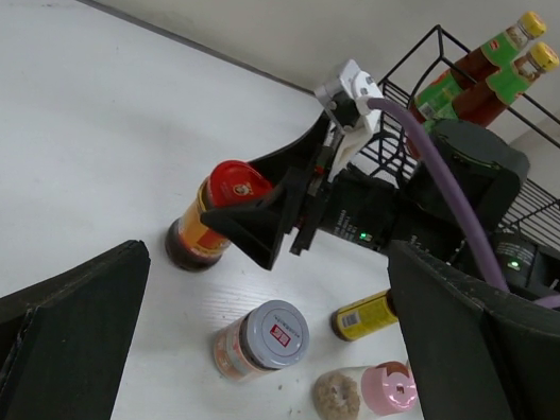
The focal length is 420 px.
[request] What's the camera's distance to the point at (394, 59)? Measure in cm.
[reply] About 73.0cm.
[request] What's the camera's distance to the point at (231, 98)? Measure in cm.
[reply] About 63.4cm.
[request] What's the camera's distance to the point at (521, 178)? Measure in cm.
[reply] About 26.2cm.
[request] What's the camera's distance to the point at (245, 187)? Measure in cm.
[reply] About 37.1cm.
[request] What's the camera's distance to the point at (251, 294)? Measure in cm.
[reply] About 49.3cm.
